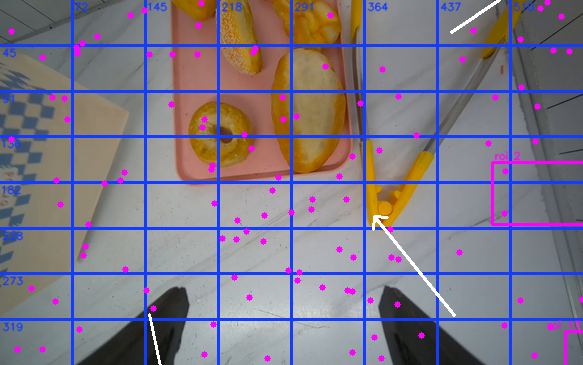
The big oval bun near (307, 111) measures 90 mm across.
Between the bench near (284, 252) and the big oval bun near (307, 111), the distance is 182 mm.
